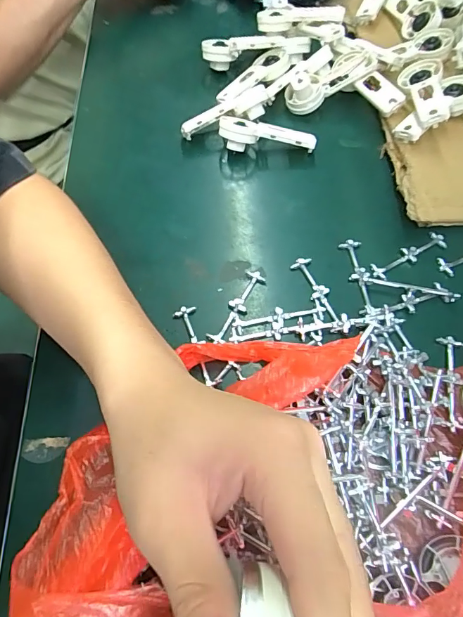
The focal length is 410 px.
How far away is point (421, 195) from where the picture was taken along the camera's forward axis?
13.91 inches

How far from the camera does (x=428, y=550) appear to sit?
24.0 cm

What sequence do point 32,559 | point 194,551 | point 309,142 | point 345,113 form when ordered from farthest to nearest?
point 345,113
point 309,142
point 32,559
point 194,551

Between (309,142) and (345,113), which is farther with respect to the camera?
(345,113)

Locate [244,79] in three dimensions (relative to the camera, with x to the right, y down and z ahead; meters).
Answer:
(0.014, -0.244, 0.433)

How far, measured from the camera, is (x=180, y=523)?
5.48 inches

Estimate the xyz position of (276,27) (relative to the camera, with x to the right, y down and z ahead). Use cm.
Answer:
(4.9, -30.8, 44.7)

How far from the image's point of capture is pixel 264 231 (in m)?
0.361

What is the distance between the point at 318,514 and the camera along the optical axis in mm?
129

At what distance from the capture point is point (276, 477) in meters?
0.137

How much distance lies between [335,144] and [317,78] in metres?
0.075

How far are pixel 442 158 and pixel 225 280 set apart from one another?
0.780ft

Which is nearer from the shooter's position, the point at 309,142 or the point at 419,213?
the point at 419,213

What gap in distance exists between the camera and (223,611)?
0.118m

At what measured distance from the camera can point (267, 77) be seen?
17.01 inches

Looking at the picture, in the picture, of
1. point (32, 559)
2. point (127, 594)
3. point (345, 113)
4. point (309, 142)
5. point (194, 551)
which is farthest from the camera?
point (345, 113)

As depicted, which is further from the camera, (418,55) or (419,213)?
(418,55)

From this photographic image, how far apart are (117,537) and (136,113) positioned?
16.57 inches

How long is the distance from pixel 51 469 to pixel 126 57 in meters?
0.494

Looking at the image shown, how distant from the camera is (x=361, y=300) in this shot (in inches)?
12.88

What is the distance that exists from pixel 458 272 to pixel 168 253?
244mm

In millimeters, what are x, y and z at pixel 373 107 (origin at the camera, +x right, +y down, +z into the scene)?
(143, -203, 410)

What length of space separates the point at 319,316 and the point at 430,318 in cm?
8.7
